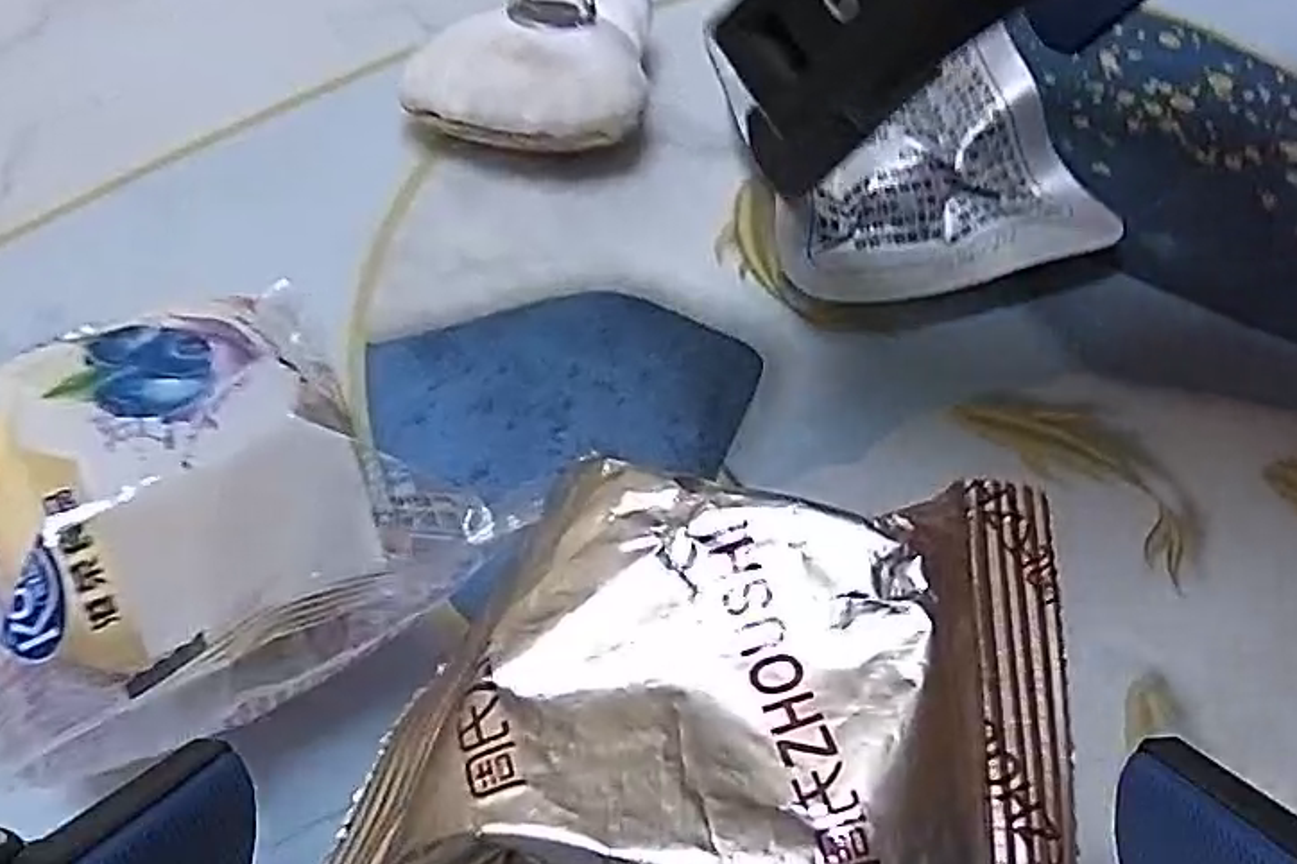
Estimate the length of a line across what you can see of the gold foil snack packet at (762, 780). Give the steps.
Real size ≈ 8.5 cm
Edges: (399, 725), (1073, 828)
Size in pixels = √((1073 − 399)² + (828 − 725)²) = 682 px
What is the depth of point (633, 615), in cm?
15.8
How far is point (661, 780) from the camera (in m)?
0.145
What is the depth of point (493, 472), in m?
0.227
